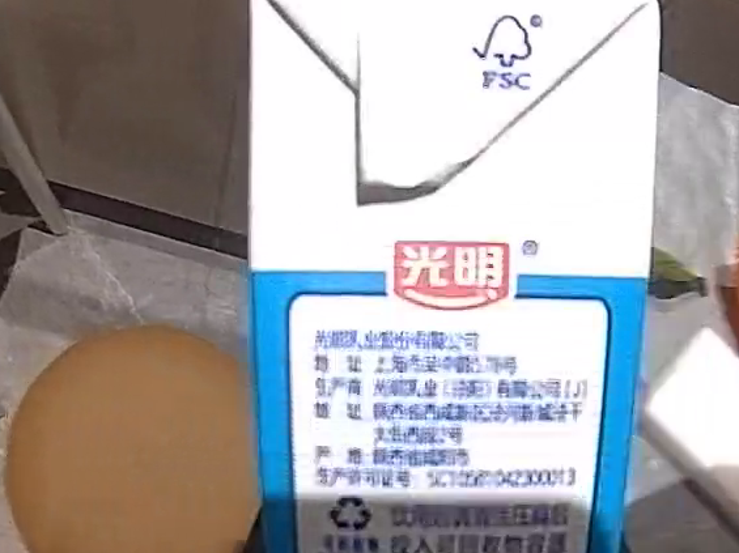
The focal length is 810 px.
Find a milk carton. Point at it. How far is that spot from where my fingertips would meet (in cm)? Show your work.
Where the fingertips would meet: pixel (430, 536), depth ≈ 13.1 cm
Milk carton: pixel (449, 136), depth ≈ 7.1 cm
Forward = object depth - fingertip depth = 7.1 - 13.1 = -6.0 cm
Right of the fingertips ≈ 0.2 cm
Down from the fingertips ≈ -5.2 cm
Straight-line distance = sqrt(forward^2 + right^2 + down^2) = sqrt((-6.0)^2 + 0.2^2 + (-5.2)^2) = 7.9 cm
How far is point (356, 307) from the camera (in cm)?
7.4
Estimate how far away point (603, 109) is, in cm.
7.2
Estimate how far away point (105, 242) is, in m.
1.048
